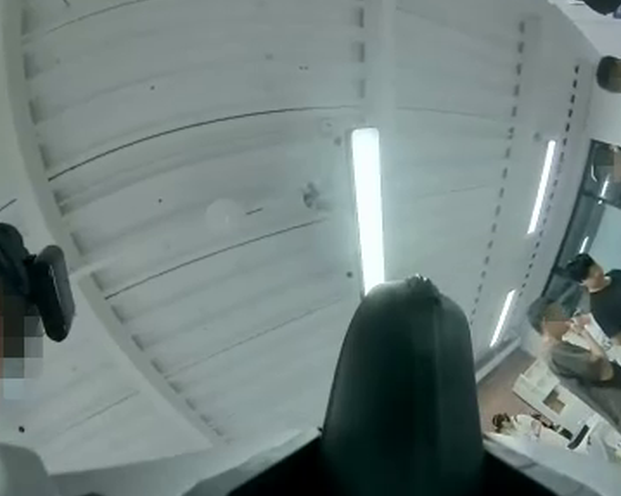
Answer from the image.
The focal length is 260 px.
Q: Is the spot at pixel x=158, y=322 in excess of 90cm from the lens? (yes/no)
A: Yes.
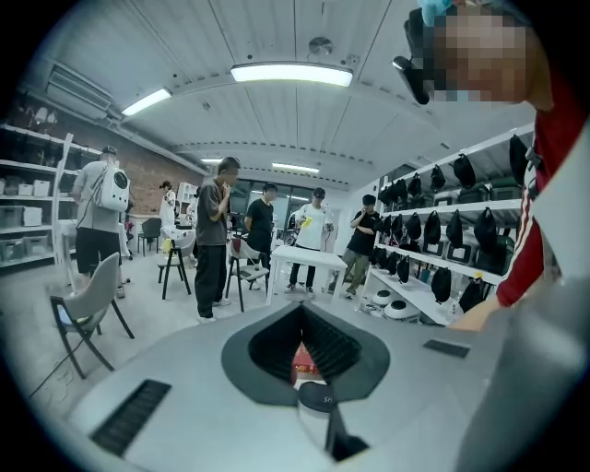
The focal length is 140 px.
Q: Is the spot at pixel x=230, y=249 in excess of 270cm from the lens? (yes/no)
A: No.
